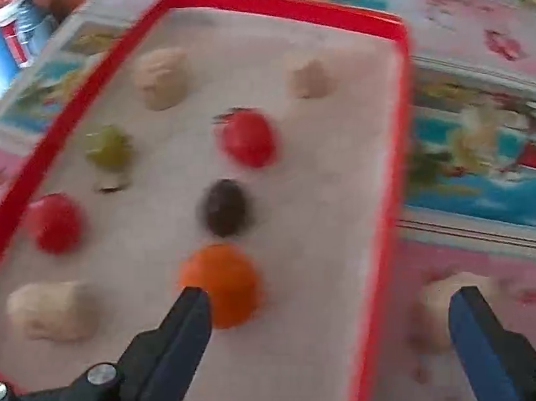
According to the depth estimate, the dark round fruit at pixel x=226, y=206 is 182mm from the camera.
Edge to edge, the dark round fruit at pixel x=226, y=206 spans 24mm.
